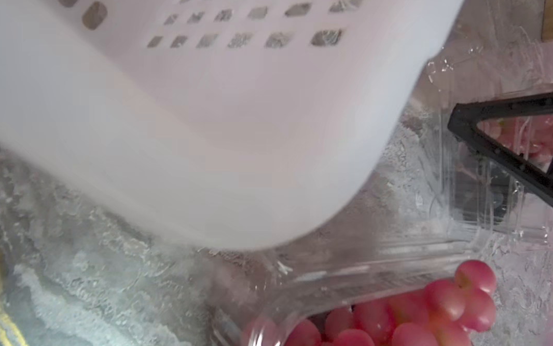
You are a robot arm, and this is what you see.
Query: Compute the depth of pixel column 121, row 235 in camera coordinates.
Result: about 14.1 cm
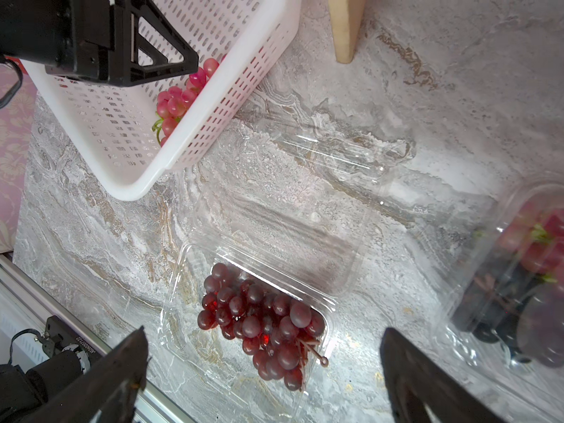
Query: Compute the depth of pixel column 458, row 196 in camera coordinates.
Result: about 22.7 cm
